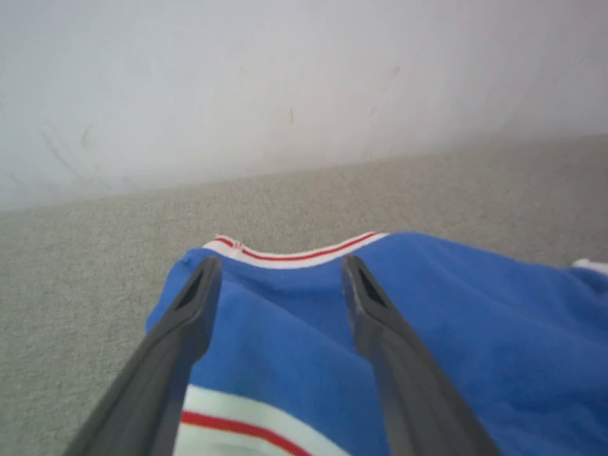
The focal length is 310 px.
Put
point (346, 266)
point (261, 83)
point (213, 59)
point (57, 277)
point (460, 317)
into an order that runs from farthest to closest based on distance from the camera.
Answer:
point (261, 83) > point (213, 59) > point (57, 277) > point (460, 317) > point (346, 266)

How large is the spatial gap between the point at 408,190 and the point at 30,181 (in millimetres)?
413

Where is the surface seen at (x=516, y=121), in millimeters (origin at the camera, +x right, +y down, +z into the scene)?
(329, -165, 486)

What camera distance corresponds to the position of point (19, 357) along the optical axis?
142 mm

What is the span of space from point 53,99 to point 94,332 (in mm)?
264

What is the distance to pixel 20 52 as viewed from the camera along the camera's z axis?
259mm

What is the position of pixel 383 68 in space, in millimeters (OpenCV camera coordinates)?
(92, -185, 367)

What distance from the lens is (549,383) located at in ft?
0.434

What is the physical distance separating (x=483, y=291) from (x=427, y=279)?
0.030 meters

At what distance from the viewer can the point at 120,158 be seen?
1.166ft

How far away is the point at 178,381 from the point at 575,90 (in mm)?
647

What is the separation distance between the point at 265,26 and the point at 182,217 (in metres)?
0.208

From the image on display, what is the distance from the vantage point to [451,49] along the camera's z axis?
1.218 ft

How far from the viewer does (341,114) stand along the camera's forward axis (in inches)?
15.55

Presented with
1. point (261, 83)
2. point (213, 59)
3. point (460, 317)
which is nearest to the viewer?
point (460, 317)

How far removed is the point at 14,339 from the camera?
14.9 centimetres

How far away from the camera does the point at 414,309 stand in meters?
0.158

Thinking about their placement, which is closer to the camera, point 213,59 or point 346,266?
point 346,266

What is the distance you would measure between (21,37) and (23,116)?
77 millimetres

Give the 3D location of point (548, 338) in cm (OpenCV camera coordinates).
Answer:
(11.2, 5.1, 13.9)

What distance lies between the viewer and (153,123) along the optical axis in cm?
33.9

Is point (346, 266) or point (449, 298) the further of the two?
point (449, 298)

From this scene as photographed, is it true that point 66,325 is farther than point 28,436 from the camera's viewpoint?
Yes
